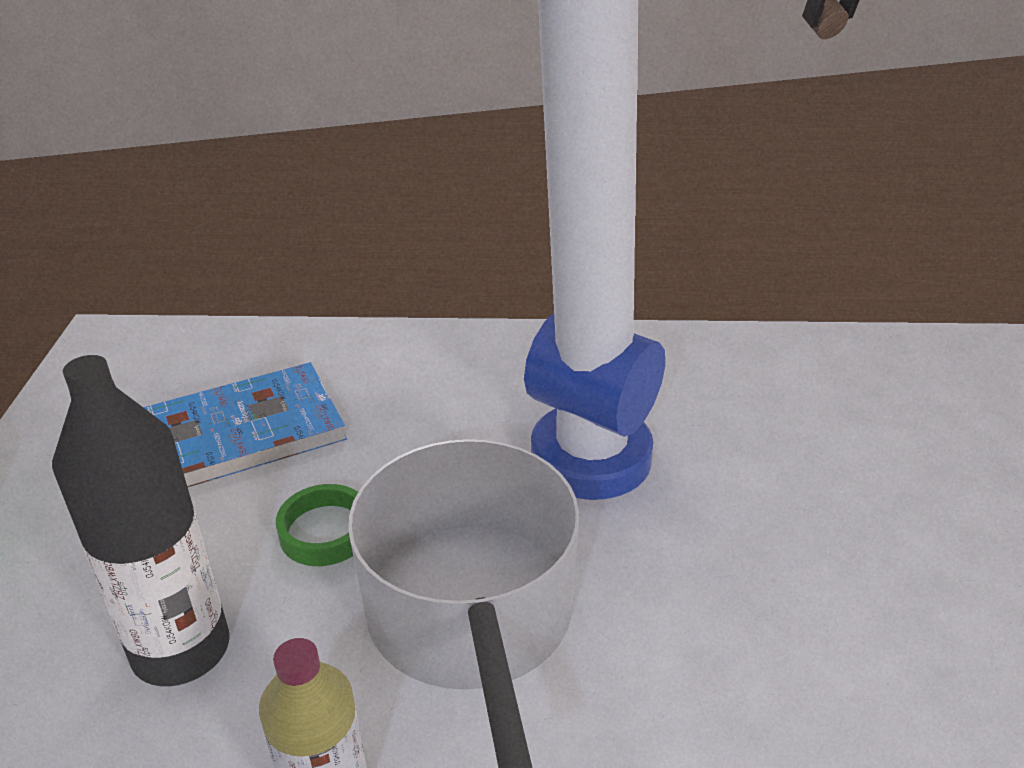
The bottle near (309, 712) or the book near (250, 423), which one's closer?
the bottle
Can you tell me which is farther away, the surface at (958, 50) or the pot near (468, 550)?
the surface at (958, 50)
in the picture how much farther away the surface at (636, 315) is than the surface at (315, 380)
about 1.503 m
I need the depth offset of the surface at (797, 295) relative to the surface at (267, 394), please.
about 1.595 m
How far from the pot near (468, 550) is the book near (250, 423)?
about 0.311 m
what is distance of the surface at (237, 439) to the camera
about 1.082 m
the depth at the surface at (210, 474)?
about 1.057 m
